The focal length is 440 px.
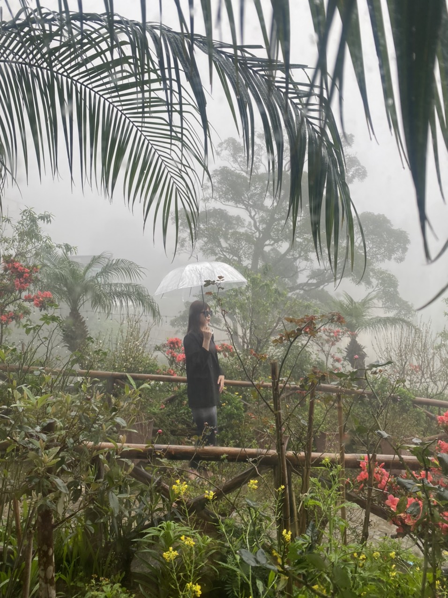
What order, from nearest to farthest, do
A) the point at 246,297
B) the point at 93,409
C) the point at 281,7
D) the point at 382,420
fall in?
the point at 281,7 → the point at 93,409 → the point at 382,420 → the point at 246,297

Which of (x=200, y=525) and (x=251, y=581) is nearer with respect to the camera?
(x=251, y=581)

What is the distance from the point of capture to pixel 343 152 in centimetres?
107

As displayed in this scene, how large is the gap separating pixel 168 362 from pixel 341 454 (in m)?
3.81

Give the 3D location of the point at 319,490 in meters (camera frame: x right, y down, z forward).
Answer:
(0.28, 0.57, 1.31)

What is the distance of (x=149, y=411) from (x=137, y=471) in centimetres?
238

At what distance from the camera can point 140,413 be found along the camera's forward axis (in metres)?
3.32

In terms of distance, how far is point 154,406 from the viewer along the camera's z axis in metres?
3.89

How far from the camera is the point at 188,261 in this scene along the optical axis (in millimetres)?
5148

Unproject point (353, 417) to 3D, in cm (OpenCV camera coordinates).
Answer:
(35, 32, 119)

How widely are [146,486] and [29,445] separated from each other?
0.44 m

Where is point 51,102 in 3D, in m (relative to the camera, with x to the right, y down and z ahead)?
(-0.54, -0.61, 1.38)

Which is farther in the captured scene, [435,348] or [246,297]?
[246,297]

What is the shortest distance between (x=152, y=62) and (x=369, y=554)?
55.9 inches

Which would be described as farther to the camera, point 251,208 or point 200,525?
point 251,208

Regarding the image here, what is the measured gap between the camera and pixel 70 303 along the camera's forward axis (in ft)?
19.8

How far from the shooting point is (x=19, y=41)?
4.20ft

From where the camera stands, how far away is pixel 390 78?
377mm

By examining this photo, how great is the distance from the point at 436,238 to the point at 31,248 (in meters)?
5.52

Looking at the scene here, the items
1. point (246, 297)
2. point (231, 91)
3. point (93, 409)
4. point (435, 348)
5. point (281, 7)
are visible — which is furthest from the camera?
point (246, 297)

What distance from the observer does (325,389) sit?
3.00 meters

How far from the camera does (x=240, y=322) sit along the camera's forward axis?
5426 millimetres

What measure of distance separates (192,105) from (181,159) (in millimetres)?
318
